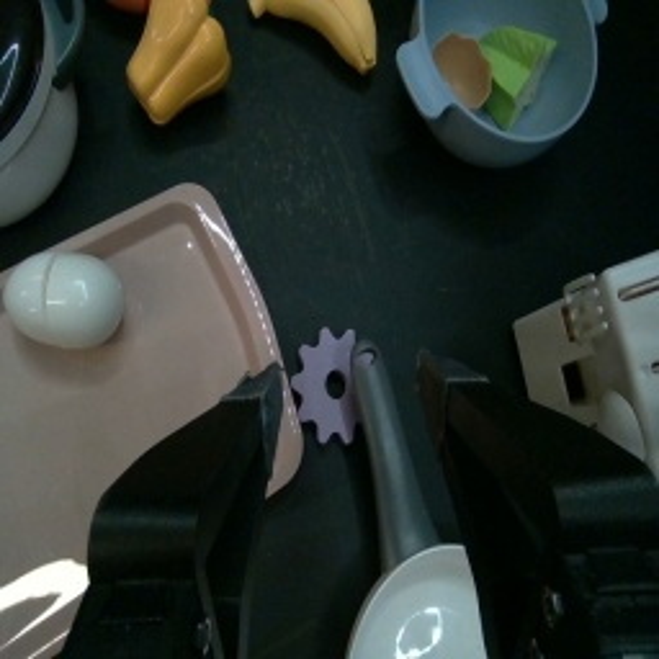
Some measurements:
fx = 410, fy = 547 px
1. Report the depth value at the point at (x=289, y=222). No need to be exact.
Looks like 11 in.
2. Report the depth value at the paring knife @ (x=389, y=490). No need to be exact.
Looks like 9 in.
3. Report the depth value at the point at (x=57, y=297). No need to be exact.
Looks like 8 in.
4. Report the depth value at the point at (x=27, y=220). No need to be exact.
Looks like 10 in.
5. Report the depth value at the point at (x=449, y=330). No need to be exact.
Looks like 11 in.
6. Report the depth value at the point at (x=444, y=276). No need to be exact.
Looks like 11 in.
